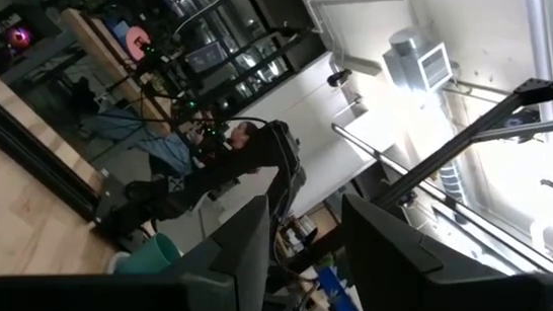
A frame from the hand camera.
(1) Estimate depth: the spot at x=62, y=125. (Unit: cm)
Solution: In this image, the depth of the spot at x=62, y=125 is roughly 247 centimeters.
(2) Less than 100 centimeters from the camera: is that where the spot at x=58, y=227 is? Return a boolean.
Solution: true
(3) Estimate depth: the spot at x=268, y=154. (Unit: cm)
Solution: The camera sees the spot at x=268, y=154 at a depth of 62 centimeters.
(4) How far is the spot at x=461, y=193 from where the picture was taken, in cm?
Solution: The spot at x=461, y=193 is at a depth of 352 centimeters.
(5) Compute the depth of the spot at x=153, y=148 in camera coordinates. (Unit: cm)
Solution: The spot at x=153, y=148 is at a depth of 238 centimeters.
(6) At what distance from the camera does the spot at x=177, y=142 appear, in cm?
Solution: The depth of the spot at x=177, y=142 is 230 centimeters.
